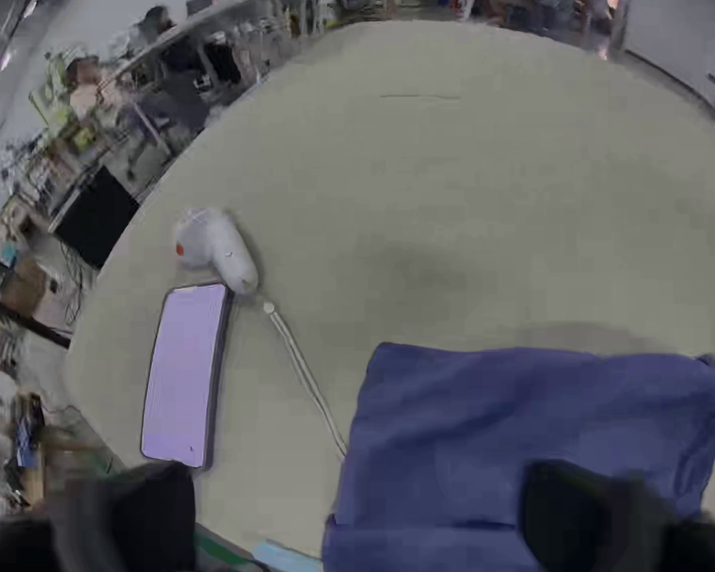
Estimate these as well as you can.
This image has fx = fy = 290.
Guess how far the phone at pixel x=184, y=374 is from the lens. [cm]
Approx. 21.2 centimeters
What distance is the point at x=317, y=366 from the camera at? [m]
Approx. 0.202 meters
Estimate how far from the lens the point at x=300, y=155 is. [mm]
Approx. 344 millimeters
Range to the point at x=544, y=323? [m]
Approx. 0.184 meters
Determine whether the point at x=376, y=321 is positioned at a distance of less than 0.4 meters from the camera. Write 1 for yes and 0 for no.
1
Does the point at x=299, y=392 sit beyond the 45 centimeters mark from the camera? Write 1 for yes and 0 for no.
0
